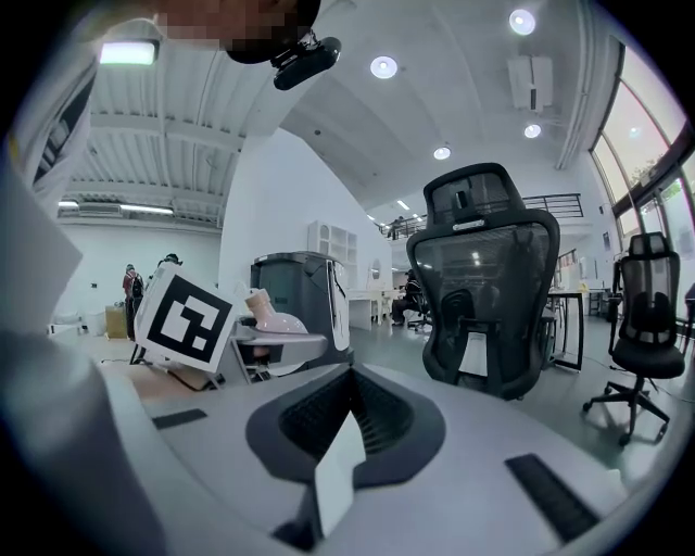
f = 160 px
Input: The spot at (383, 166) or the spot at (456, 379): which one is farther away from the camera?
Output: The spot at (383, 166)
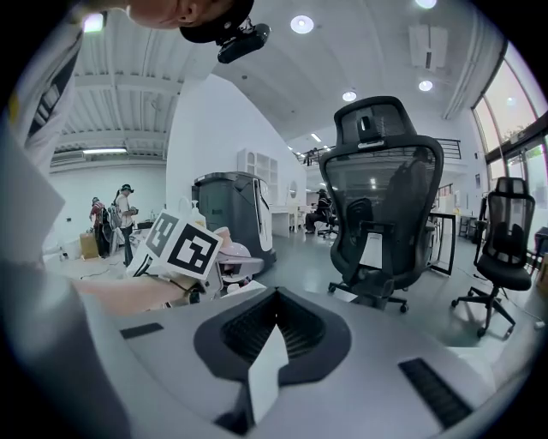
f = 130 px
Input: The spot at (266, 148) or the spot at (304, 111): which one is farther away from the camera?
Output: The spot at (304, 111)
